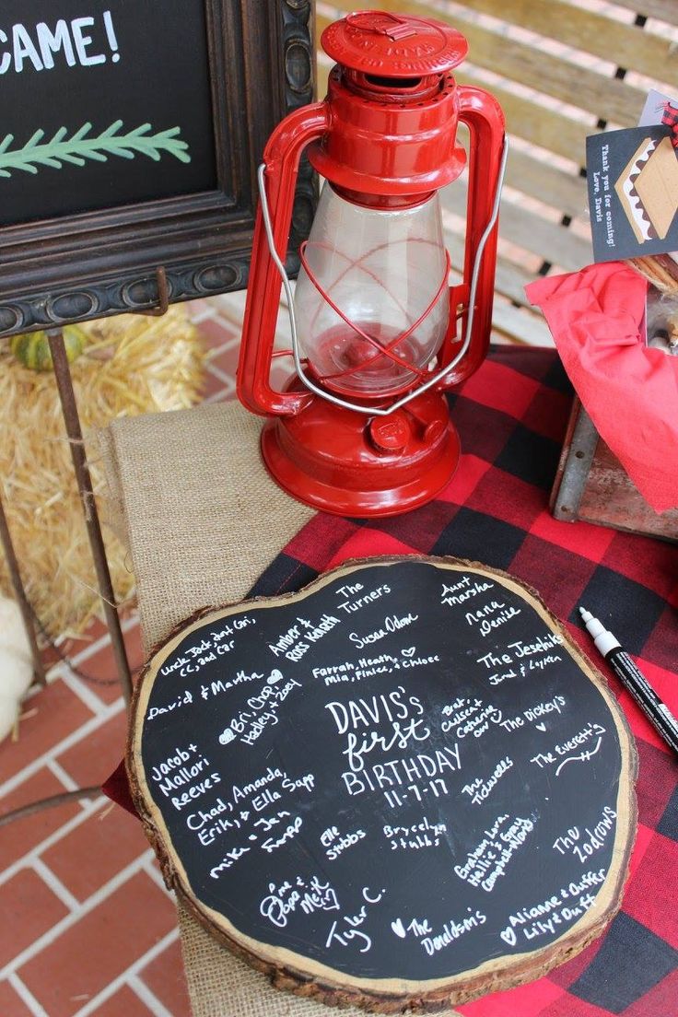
Question: How much is the distance from the lantern carrying handle seen at (469,316) to the lantern metal base seen at (363,456)? (Unit: centimeters) Reply in plain English.
Answer: Roughly 11.1 cm in a straight line.

Question: What's the distance to the lantern top cap seen at (393,44) from the camera position? (Unit: centimeters) Reply in plain English.
Answer: Maybe 79.6 cm.

Question: Is the red lantern seen at (376,272) nearer to the camera than the metal easel leg seen at (89,506), or the other way round? Reply in plain English.
Answer: Should be the red lantern.

Question: What's the range from the camera to the lantern carrying handle seen at (469,316)? (Unit: centimeters) Reply in plain English.
Answer: It's roughly 92.4 cm from the lens.

